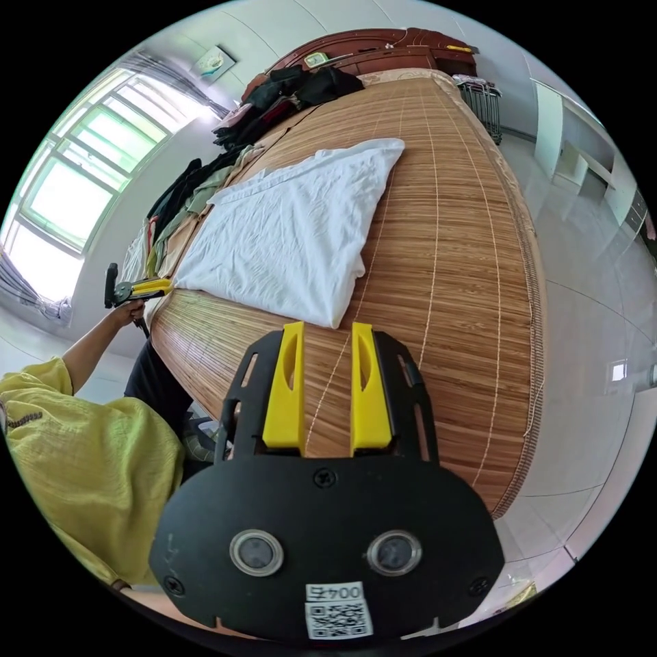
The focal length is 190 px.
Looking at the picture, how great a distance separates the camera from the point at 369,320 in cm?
18.2

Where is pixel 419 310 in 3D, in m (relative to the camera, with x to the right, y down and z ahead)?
(0.084, -0.022, 0.166)

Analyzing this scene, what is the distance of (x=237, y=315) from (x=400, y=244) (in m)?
0.242

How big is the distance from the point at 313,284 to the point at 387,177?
0.208 metres

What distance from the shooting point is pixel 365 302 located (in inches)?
7.62

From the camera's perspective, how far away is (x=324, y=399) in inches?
6.26

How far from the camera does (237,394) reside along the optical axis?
7.4cm

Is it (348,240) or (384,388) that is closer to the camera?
(384,388)

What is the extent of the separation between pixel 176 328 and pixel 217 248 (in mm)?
209

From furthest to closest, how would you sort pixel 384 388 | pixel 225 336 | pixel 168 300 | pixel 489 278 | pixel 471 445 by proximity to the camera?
pixel 168 300 > pixel 225 336 > pixel 489 278 > pixel 471 445 > pixel 384 388

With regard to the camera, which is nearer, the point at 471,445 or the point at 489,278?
the point at 471,445

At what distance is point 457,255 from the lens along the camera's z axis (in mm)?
165

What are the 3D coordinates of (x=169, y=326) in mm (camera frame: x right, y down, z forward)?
(-381, -18, 354)

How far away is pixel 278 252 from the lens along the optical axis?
26.7 centimetres

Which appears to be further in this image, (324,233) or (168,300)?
(168,300)

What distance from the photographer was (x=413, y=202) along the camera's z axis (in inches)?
8.15

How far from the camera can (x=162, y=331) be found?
369mm

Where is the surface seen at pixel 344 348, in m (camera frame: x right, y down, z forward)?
(0.013, 0.014, 0.178)

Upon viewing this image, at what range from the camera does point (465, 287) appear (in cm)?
15.3

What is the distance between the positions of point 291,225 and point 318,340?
0.206 metres

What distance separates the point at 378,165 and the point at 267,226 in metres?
0.223

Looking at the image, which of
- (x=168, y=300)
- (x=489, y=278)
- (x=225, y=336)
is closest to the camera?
(x=489, y=278)

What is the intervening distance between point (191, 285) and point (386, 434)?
0.486 meters
